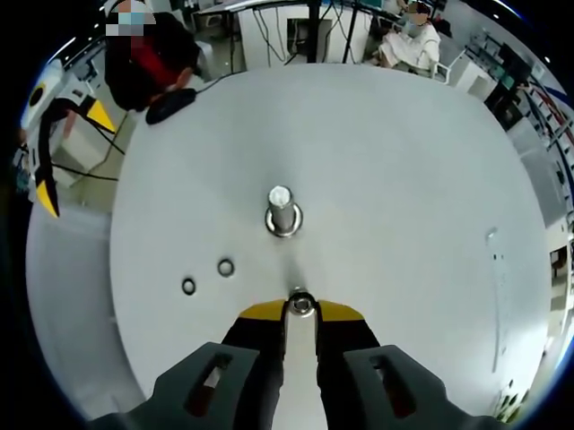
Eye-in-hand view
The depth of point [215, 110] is twenty-five centimetres.
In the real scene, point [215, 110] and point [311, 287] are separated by twenty-nine centimetres, point to point.
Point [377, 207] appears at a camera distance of twenty centimetres.
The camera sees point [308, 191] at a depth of twenty-one centimetres.
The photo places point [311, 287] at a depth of seventeen centimetres.
